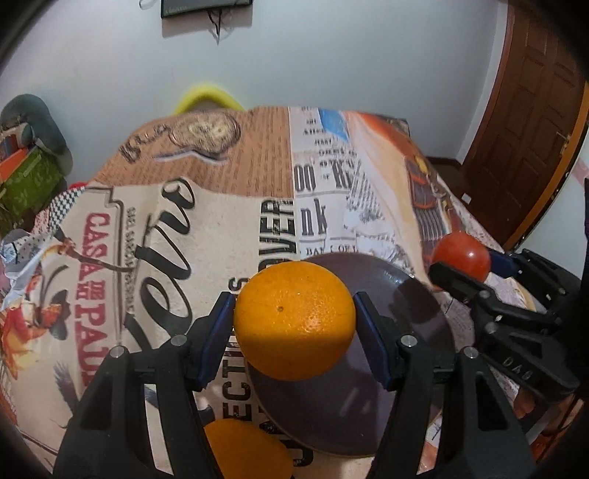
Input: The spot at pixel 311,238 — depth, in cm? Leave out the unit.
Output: 26.5
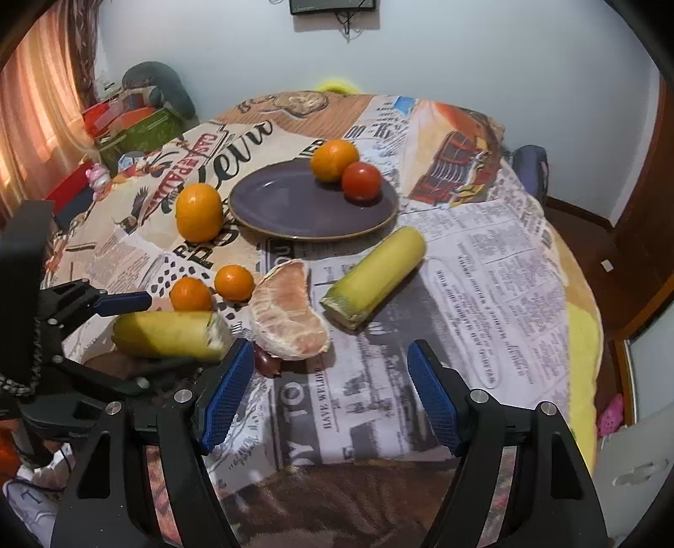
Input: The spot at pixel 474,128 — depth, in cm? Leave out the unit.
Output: 41.2
